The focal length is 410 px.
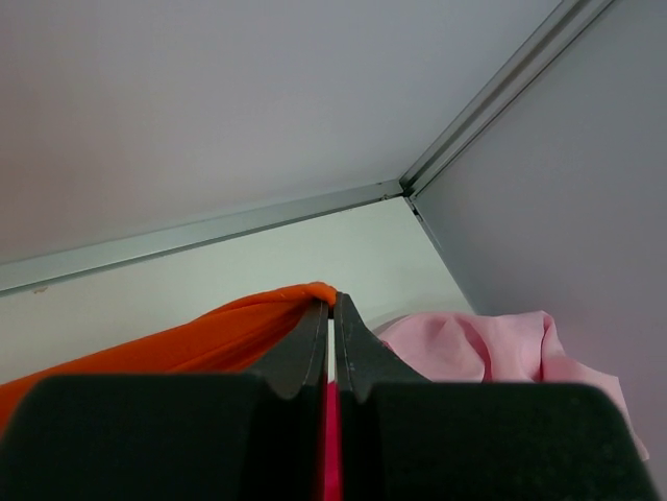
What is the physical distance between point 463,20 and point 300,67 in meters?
0.15

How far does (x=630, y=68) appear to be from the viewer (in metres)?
0.37

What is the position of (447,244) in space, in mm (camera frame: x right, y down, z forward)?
(157, -15, 568)

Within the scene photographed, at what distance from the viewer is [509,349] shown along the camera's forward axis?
0.36m

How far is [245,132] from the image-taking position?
0.32 m

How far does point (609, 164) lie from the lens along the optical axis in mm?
397

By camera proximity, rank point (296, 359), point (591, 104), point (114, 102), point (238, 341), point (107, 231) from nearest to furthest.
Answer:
point (296, 359), point (238, 341), point (114, 102), point (107, 231), point (591, 104)

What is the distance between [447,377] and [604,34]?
1.136ft

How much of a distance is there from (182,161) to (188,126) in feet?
0.12

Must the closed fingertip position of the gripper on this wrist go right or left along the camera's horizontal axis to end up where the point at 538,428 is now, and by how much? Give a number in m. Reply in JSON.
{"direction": "right", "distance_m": 0.017}

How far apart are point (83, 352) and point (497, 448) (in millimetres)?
334

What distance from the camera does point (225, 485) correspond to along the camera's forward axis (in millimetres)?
29

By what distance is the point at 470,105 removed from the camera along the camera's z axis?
468mm

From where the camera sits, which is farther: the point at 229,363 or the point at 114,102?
the point at 114,102

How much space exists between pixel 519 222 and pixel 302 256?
10.37 inches

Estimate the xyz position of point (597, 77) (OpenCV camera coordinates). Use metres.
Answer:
(0.252, -0.171, 0.386)

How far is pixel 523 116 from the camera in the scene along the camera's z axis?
448 millimetres

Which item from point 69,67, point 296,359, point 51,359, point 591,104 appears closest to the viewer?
point 296,359

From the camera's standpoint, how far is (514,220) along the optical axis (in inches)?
19.15

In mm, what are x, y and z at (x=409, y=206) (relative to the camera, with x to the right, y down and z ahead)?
(102, -68, 560)

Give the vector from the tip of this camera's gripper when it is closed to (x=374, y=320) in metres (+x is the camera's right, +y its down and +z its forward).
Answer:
(0.043, 0.050, 0.273)

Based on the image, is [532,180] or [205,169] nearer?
[205,169]

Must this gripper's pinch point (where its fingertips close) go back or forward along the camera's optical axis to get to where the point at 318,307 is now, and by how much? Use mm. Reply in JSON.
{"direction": "back", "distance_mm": 21}

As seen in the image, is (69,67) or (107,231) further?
(107,231)

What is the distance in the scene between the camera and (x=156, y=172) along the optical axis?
0.30 m

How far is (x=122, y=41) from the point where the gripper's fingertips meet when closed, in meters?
0.17
